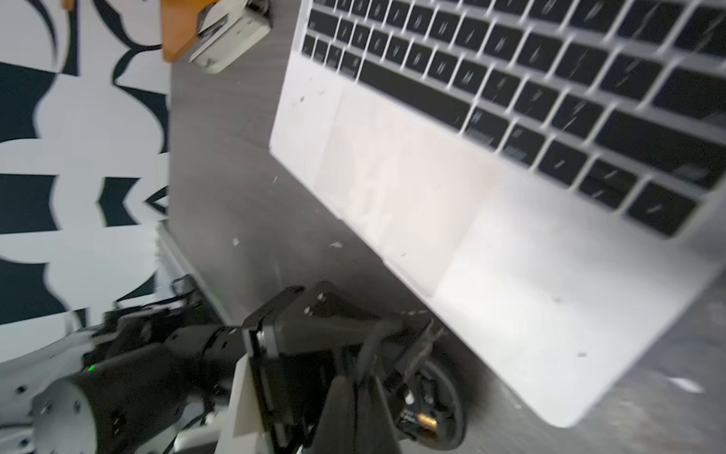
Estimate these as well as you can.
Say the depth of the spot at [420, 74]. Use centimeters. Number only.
19.5
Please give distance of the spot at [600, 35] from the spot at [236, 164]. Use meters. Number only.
0.378
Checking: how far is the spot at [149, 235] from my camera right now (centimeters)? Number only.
68.8
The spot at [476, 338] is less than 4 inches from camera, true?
No.
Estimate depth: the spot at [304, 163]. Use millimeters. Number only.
287
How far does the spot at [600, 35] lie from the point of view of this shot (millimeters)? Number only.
132
